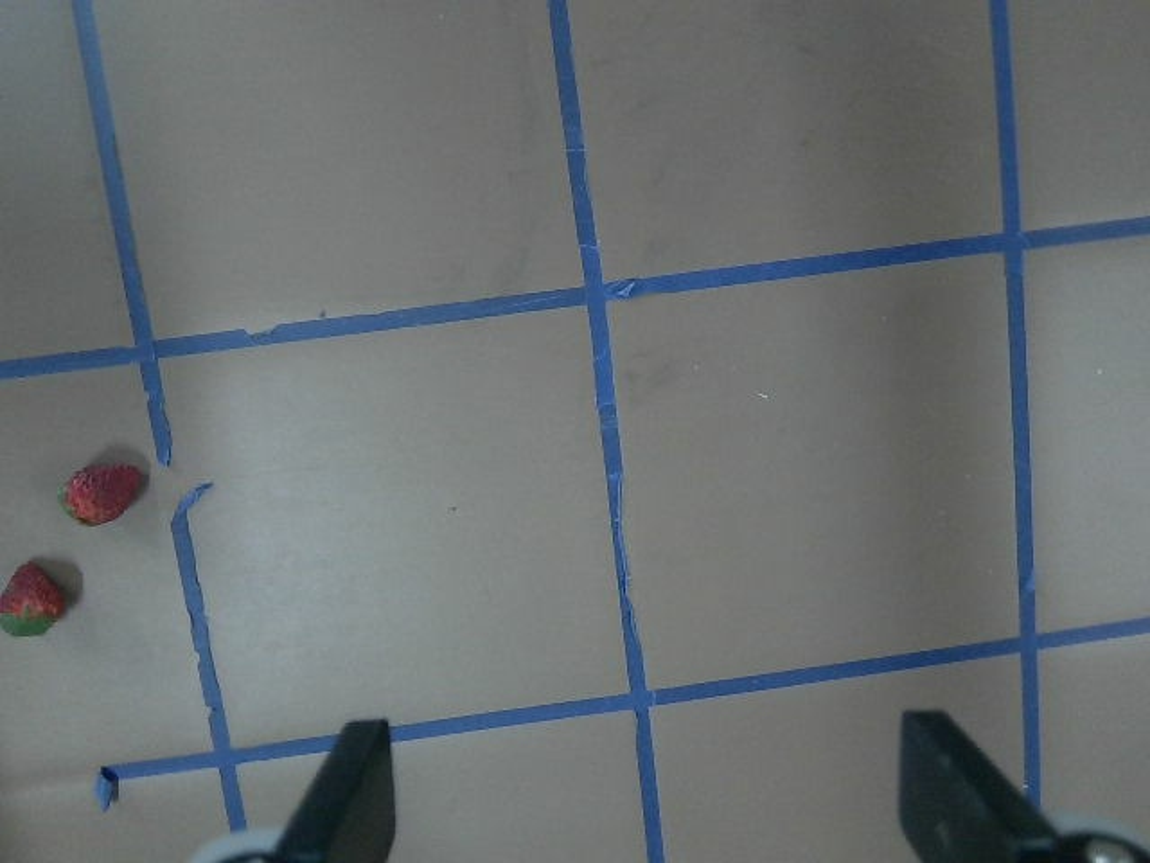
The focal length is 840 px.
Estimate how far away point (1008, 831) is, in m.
0.110
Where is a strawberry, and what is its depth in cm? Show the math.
Position in the image: (97, 493)
Opposite edges: (82, 470), (123, 511)
Apparent span = sqrt((123 - 82)^2 + (511 - 470)^2) = 58 px
Physical span ≈ 2.9 cm
Depth = focal length * physical span / apparent span = 840 * 2.9 / 58 = 42.0 cm
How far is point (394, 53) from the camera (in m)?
0.433
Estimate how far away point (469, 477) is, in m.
0.468
